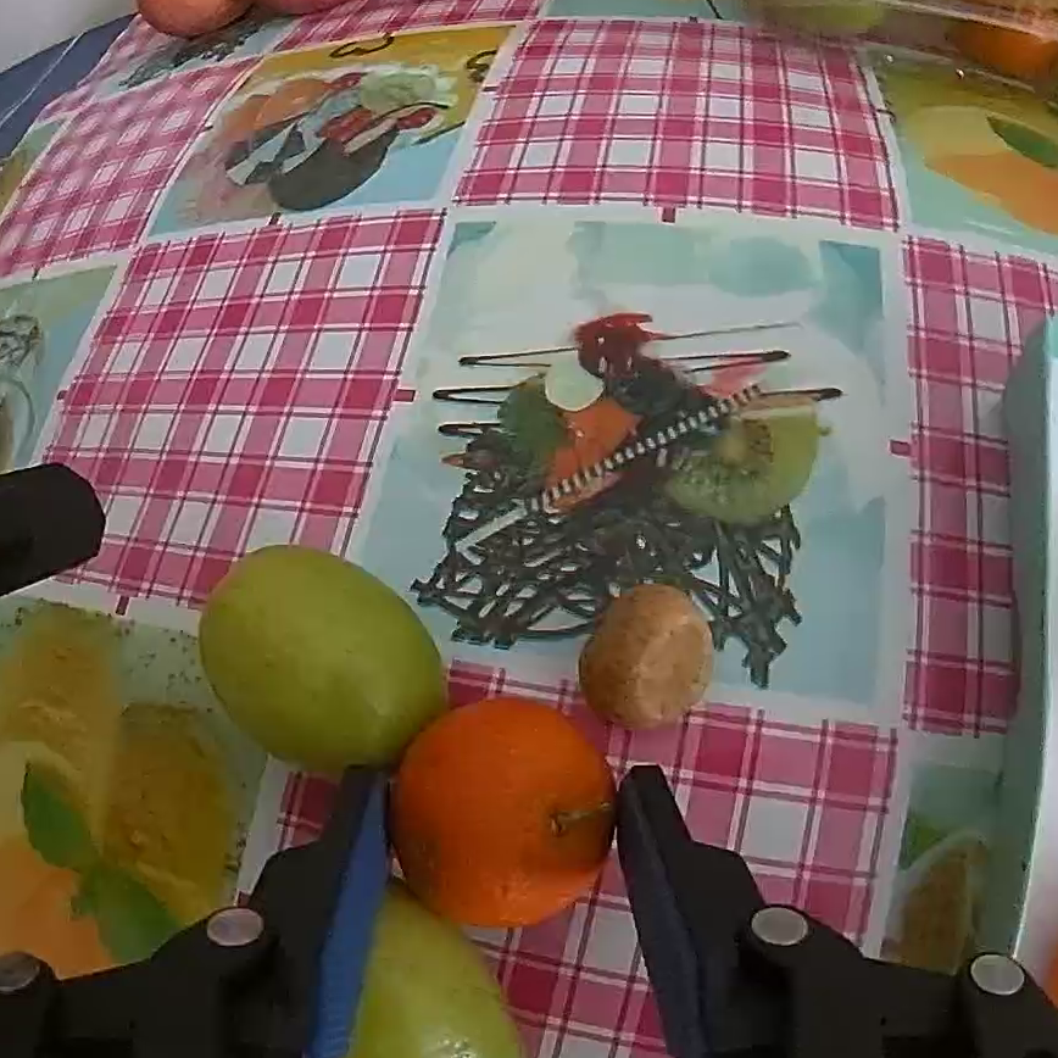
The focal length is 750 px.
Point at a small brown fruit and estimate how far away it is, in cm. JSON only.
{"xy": [647, 657], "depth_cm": 12.5}
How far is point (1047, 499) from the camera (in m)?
0.105
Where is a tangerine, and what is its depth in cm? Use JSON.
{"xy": [504, 813], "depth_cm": 11.0}
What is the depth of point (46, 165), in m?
0.279
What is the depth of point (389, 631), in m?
0.130
